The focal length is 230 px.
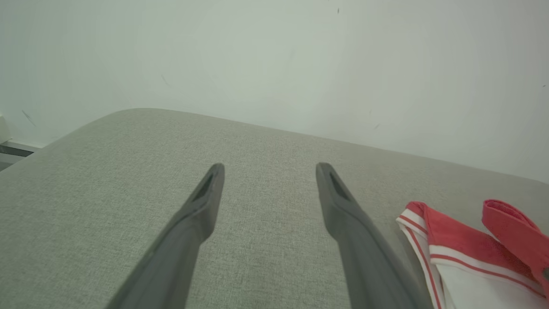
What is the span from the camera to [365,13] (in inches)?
19.86

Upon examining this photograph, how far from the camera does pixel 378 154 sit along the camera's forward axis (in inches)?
17.31

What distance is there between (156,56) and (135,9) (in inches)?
4.18

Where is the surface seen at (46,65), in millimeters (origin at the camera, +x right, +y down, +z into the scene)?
(-599, -236, 557)

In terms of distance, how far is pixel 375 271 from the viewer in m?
0.061

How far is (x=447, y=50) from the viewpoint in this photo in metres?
0.529

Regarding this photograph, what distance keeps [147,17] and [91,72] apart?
0.714 ft

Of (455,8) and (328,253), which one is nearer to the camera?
(328,253)

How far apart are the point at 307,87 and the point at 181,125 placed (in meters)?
0.328

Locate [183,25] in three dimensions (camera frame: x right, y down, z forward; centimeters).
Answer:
(-21.1, -30.0, 52.5)

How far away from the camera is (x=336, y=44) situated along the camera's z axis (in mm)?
536

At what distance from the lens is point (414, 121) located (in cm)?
60.9

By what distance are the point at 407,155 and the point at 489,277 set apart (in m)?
0.299

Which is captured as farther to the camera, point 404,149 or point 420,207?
point 404,149

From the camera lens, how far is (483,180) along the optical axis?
423 mm

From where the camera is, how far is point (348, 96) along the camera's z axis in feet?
1.925

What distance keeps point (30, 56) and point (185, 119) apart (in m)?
0.515

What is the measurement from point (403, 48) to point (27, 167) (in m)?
0.715

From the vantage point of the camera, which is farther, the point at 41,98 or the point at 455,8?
the point at 41,98

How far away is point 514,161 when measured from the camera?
0.646 metres

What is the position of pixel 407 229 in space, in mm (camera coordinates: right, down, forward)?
(140, 79, 237)

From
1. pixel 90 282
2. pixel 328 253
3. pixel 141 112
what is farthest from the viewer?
pixel 141 112

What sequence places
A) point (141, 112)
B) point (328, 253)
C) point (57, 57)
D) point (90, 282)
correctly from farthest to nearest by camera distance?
point (57, 57) > point (141, 112) > point (328, 253) > point (90, 282)
